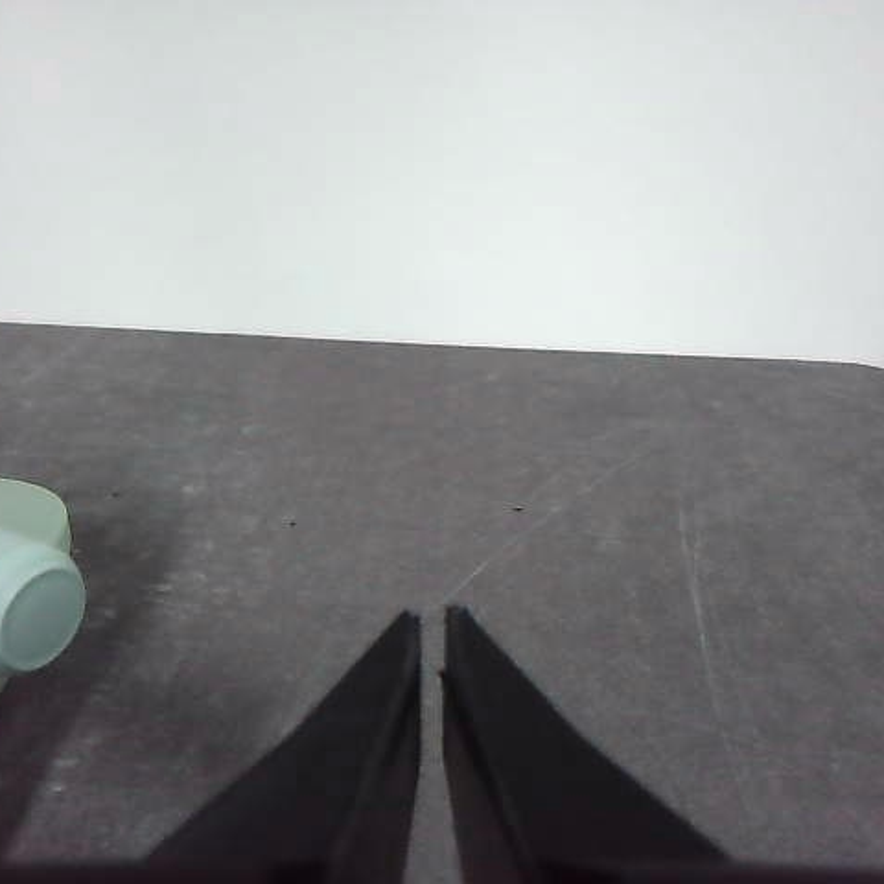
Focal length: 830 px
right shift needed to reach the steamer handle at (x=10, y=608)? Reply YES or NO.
NO.
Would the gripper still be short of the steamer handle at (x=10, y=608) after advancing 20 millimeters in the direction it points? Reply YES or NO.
YES.
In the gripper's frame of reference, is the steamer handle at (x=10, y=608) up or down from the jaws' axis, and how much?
31 millimeters down.
